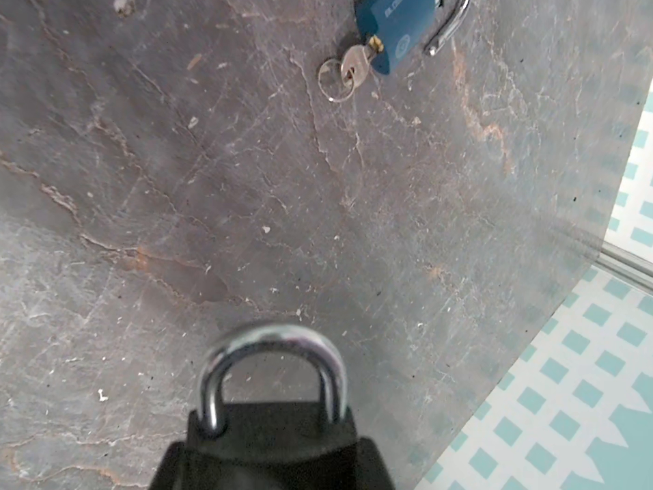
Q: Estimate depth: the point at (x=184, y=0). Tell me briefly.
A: Looks like 143mm.
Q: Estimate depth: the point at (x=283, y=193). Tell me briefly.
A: Looks like 223mm.
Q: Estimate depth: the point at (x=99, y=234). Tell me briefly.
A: Looks like 161mm.
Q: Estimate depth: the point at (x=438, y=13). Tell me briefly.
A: Looks like 242mm.
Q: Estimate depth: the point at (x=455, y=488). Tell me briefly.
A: Looks like 741mm.
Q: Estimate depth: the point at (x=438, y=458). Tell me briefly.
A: Looks like 713mm.
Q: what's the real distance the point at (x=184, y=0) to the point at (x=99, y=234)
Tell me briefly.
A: Best guess: 84mm.
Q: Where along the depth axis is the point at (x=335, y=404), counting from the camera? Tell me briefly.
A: Somewhere near 89mm.
